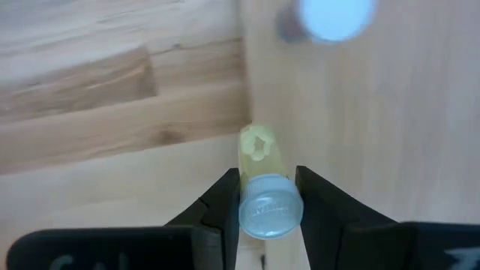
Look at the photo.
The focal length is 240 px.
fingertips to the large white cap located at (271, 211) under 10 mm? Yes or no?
No.
